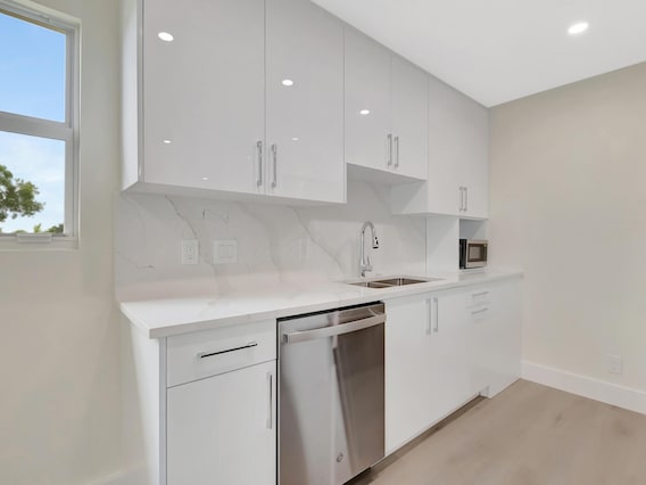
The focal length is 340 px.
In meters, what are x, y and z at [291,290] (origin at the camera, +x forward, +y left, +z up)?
(1.83, 0.17, -0.26)

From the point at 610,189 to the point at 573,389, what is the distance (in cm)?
155

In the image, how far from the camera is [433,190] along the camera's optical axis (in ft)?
8.12

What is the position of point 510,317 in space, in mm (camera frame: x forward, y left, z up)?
(2765, -1529, -608)

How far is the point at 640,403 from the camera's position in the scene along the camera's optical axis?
2335 millimetres

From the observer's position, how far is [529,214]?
2.87 meters

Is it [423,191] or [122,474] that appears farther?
[423,191]

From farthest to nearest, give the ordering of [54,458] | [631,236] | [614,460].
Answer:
[631,236] > [614,460] > [54,458]

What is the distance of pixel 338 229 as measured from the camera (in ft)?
7.59

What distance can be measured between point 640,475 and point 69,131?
320 centimetres

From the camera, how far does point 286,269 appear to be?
2.03m

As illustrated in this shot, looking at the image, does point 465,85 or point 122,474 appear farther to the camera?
point 465,85

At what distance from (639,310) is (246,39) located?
3019 mm

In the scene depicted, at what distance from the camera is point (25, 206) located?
1.41 m

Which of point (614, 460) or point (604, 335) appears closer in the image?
point (614, 460)

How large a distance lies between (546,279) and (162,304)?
9.35 ft

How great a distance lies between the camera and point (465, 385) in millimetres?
2279

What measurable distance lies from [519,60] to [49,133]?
2728 mm

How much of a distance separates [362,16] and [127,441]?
2322mm

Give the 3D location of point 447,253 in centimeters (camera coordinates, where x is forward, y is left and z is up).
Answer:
(280, -103, -9)

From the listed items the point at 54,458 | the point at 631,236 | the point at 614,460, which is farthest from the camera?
the point at 631,236

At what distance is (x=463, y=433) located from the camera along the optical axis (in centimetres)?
211

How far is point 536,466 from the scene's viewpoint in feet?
5.89
